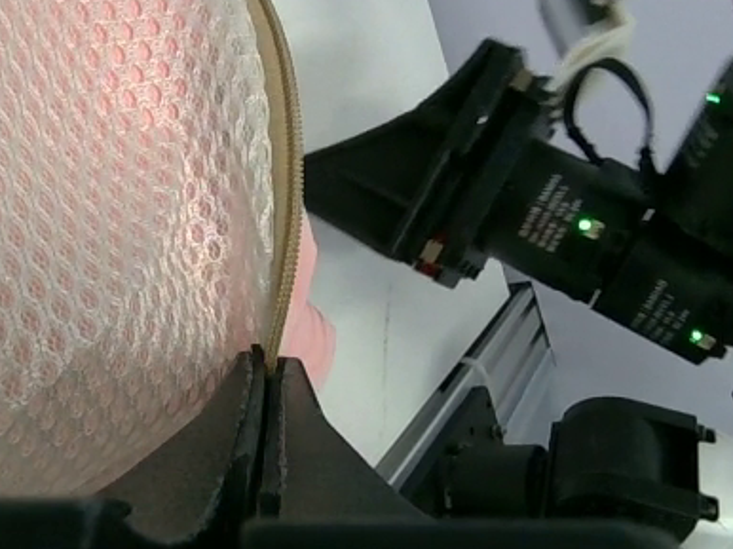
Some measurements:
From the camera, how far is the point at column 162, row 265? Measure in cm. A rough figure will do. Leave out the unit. 14
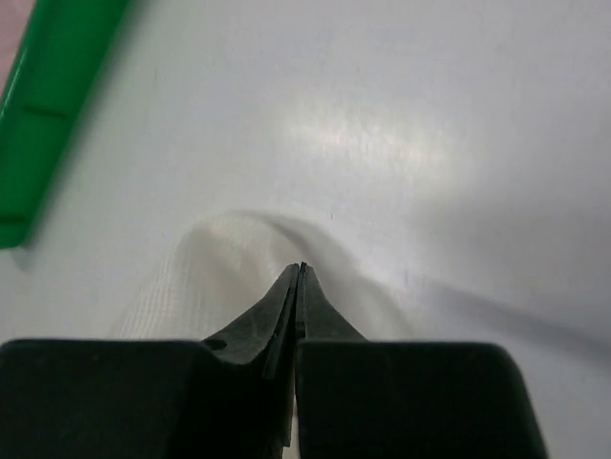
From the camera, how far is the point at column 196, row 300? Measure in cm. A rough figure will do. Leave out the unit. 28
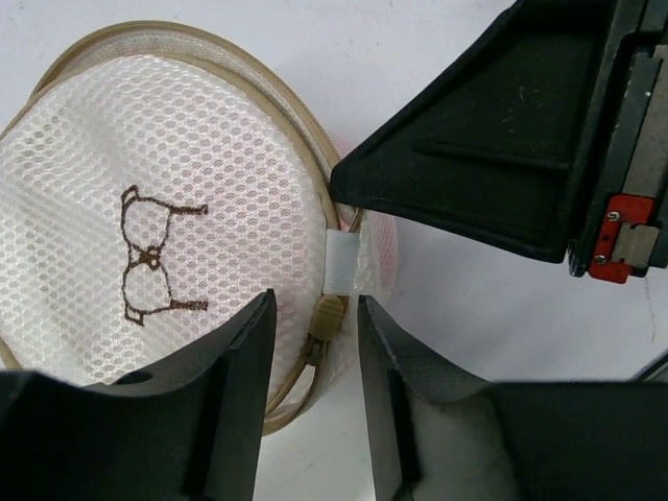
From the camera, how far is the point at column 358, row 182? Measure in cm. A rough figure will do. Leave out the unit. 15
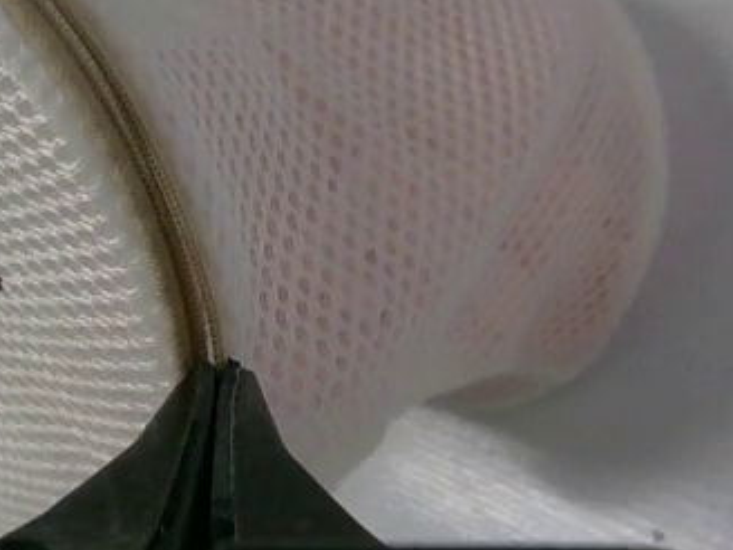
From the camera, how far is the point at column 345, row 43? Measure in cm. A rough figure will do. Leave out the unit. 17
